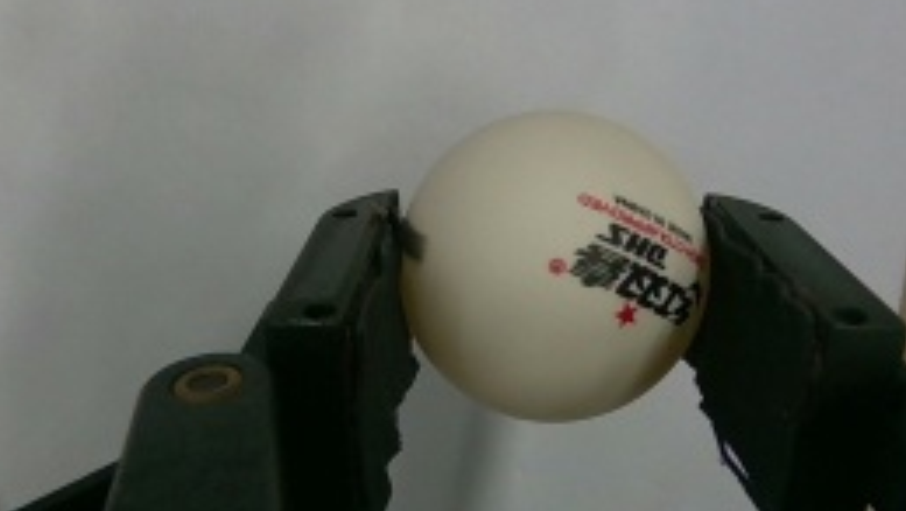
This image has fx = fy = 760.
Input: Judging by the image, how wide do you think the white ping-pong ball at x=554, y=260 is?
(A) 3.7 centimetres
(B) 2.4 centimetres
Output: A
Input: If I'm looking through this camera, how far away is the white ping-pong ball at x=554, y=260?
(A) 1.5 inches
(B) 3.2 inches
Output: B
